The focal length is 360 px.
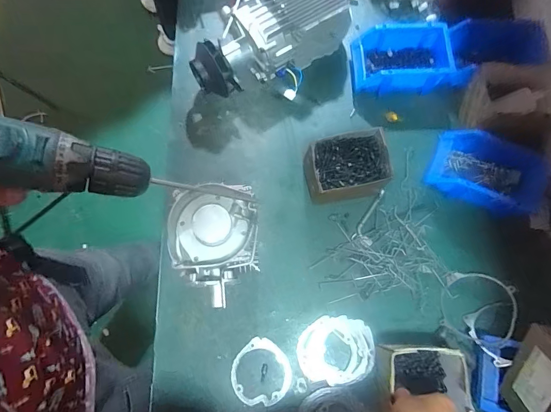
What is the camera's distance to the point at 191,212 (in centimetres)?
50.5

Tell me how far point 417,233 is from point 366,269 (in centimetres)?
12.0

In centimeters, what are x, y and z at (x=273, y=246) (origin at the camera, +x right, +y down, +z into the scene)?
(-0.4, 7.7, 67.4)

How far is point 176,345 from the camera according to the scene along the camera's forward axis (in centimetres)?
63.0

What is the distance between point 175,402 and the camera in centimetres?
60.7

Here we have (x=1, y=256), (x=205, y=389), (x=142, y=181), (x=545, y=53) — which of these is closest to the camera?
(x=142, y=181)

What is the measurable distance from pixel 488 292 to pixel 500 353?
108 mm

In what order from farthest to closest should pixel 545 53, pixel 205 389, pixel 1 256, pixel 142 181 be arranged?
pixel 545 53, pixel 205 389, pixel 1 256, pixel 142 181

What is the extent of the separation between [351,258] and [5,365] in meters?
0.52

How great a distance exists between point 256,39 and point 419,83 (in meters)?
0.33

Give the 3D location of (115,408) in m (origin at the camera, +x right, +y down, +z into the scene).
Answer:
(-0.235, 0.299, 0.529)

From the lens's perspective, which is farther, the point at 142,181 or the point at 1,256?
the point at 1,256

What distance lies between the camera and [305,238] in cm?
67.4

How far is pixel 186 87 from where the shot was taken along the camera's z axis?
0.76 metres

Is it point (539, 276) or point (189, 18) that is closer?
point (539, 276)

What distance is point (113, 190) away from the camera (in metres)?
0.31

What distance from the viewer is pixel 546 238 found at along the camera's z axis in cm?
65.5

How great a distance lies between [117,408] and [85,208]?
1137mm

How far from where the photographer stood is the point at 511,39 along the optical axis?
2.378ft

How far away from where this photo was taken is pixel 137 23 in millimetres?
1710

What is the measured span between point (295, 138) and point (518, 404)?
22.08 inches

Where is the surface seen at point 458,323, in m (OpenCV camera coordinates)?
(0.320, 0.206, 0.626)

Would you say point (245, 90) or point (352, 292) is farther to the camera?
point (245, 90)
